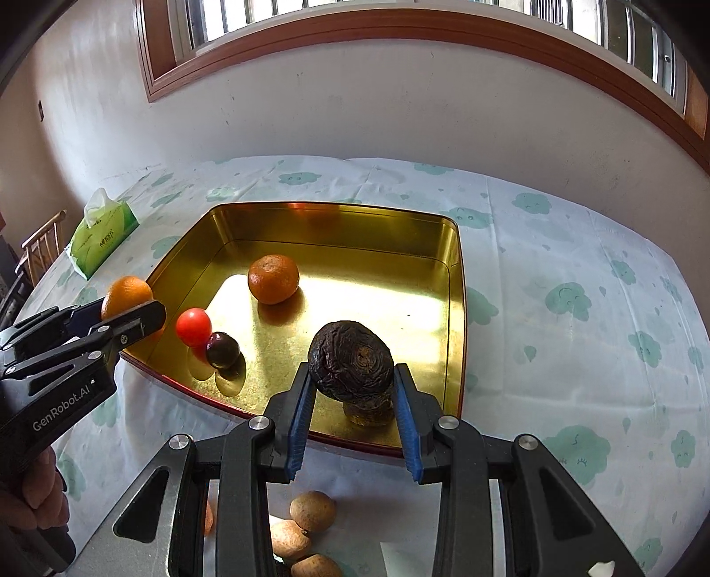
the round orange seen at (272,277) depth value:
200mm
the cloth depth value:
193mm
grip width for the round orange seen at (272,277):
41mm
